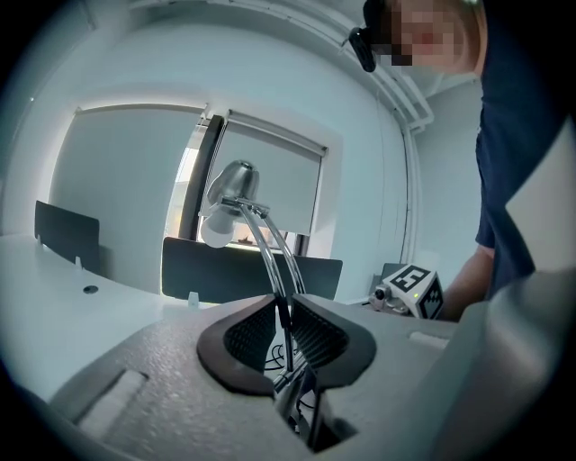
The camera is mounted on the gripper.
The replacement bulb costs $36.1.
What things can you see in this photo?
A lamp with a silver head and a white bulb, dark desk panels, window blinds, a patterned white device, a gripper and part of a person.
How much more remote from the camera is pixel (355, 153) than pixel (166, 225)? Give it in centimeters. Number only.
25.2
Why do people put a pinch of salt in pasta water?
They add salt to give the pasta more flavor as it cooks.
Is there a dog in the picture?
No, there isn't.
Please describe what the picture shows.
A close wide-angle view over a gripper's dark jaws shows a shiny metal lamp in a bright room, with a person in a dark top leaning in on the right.
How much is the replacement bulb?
The replacement bulb costs $36.1.
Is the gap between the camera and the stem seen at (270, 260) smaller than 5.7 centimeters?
no
